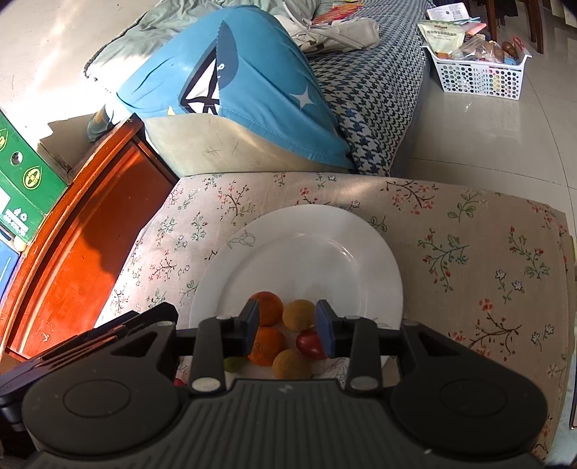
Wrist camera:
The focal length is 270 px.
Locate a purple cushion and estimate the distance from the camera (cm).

not in the image

Locate a red fruit with one point.

(309, 343)

Give the pixel coordinates of a white plate.

(324, 252)

